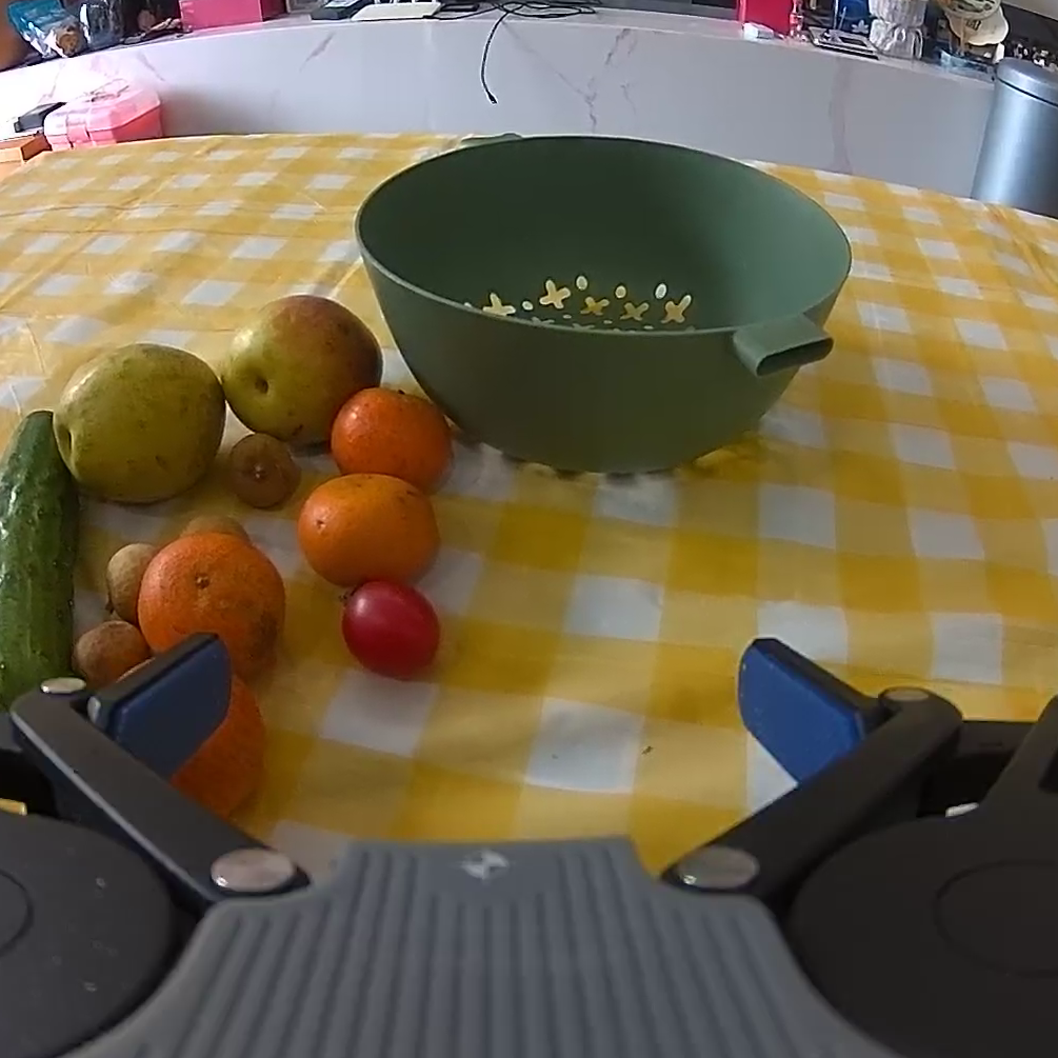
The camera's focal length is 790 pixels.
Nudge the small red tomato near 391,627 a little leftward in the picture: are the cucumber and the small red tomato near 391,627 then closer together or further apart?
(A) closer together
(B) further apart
A
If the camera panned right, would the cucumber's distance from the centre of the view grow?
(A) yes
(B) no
A
